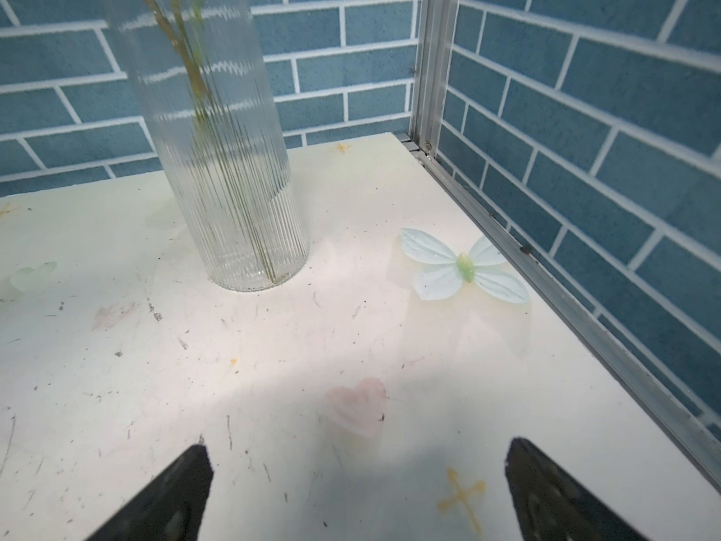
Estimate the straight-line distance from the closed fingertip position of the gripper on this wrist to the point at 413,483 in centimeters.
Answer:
8.3

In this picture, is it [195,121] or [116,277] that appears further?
[116,277]

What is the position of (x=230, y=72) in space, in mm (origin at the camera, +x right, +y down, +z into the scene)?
(-69, -97, 161)

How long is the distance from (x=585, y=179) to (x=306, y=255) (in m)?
0.253

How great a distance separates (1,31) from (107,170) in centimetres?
13.7

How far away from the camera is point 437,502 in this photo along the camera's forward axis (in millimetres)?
149

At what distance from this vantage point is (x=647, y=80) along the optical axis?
0.724 ft

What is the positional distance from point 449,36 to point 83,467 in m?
0.513

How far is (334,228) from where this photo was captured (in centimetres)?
29.6

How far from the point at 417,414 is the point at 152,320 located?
19.8cm

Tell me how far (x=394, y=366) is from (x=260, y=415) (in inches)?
3.44

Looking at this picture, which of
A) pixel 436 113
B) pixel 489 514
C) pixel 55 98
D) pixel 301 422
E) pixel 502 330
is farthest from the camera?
pixel 436 113

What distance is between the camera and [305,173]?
0.368 meters

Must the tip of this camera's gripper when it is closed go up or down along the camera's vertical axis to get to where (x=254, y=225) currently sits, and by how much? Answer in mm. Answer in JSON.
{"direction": "up", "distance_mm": 82}

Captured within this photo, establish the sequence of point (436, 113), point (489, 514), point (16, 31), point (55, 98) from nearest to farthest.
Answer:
point (489, 514), point (16, 31), point (55, 98), point (436, 113)

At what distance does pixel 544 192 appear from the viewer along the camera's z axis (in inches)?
12.71

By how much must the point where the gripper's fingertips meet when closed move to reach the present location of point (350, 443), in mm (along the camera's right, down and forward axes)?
(-3, 36, 73)

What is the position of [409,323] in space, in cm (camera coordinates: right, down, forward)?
(3.5, 3.6, 22.3)

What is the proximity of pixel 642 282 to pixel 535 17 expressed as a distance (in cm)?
23.8

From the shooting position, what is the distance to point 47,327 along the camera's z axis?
21.4 centimetres

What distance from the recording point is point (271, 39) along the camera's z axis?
1.146 feet

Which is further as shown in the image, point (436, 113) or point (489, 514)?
point (436, 113)

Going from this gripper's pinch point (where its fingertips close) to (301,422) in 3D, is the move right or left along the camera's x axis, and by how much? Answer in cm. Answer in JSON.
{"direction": "left", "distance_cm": 3.1}

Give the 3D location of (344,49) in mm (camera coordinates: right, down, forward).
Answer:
(-20, -247, 374)

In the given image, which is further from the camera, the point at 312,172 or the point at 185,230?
the point at 312,172

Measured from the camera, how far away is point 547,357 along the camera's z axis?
8.17 inches

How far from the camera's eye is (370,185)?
0.351 metres
